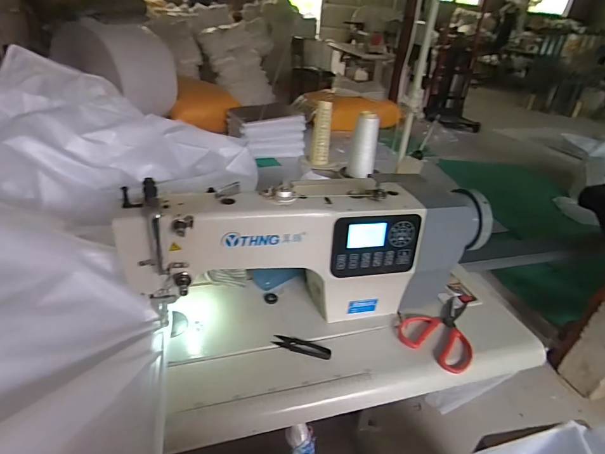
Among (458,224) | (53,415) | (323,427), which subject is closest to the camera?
(53,415)

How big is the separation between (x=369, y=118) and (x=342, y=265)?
1.604ft

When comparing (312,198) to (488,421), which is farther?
(488,421)

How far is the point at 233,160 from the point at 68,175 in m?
0.527

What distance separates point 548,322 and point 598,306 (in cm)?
35.4

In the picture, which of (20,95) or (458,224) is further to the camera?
(20,95)

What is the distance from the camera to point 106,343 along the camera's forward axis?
0.568 metres

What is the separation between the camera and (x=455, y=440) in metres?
1.361

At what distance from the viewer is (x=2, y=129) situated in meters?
0.919

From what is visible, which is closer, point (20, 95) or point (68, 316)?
point (68, 316)

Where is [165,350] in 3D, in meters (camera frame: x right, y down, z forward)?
(-0.212, 0.192, 0.571)

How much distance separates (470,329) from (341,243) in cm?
30.8

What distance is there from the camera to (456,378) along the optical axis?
23.24 inches

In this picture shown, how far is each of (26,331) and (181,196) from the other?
11.35 inches

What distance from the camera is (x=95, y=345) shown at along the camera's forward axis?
0.558m

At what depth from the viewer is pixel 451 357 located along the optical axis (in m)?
0.619

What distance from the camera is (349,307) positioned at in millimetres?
663

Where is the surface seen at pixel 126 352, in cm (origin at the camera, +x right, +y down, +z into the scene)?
(-25.6, 18.3, 53.8)

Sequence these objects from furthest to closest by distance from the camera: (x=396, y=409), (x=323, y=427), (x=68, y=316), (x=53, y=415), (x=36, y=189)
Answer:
(x=396, y=409) > (x=323, y=427) > (x=36, y=189) > (x=68, y=316) > (x=53, y=415)

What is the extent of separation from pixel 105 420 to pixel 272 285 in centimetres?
33.8

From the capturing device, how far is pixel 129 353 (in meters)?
0.538

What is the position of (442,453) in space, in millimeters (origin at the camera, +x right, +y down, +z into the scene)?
(484, 778, 1272)

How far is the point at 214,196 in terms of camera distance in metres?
0.553
